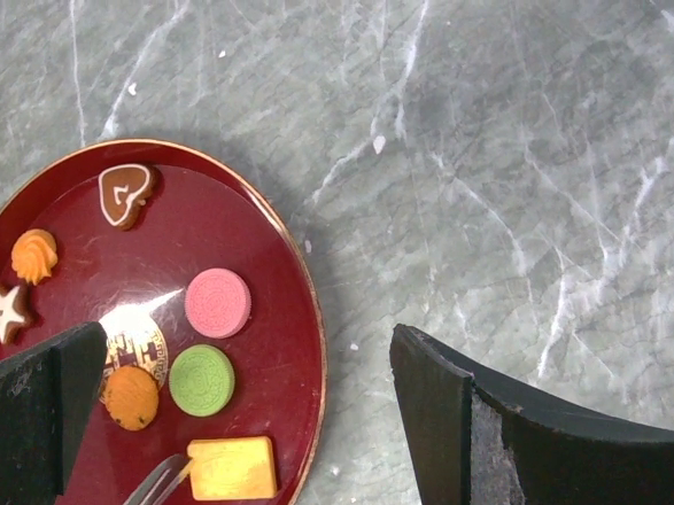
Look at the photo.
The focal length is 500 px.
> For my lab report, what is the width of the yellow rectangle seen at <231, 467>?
~36mm
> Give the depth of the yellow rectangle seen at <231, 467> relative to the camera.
~302mm
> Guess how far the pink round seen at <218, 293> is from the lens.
~319mm
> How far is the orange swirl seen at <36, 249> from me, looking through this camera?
~375mm
